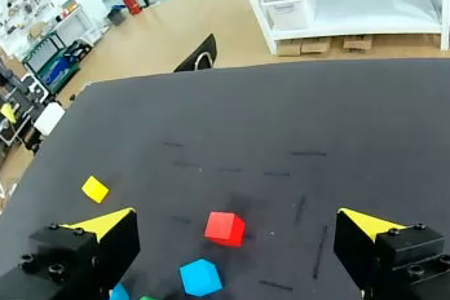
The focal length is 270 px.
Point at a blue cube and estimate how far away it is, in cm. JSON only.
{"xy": [202, 281], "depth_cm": 23.4}
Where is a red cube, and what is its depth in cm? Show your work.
Location: (225, 226)
Edges: (207, 225), (243, 232)
Apparent size = √((243 - 207)² + (232 - 225)²) = 37 px
Actual size ≈ 3.9 cm
Depth = focal length · actual size / apparent size = 270 · 3.9 / 37 = 28.5 cm
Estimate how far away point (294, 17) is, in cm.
154.5
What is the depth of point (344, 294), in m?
0.203
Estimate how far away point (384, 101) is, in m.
0.333
